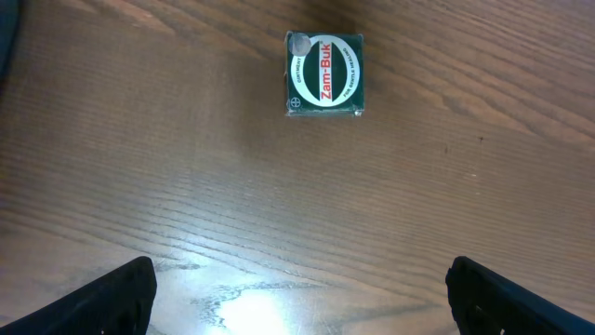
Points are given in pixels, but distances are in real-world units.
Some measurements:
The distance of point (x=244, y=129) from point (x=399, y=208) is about 158 mm.
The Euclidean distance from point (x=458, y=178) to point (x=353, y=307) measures 157 mm.
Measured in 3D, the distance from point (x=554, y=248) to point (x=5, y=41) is 516 mm.
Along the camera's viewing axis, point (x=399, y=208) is 279 mm out.
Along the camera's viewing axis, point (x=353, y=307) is 277 mm out.
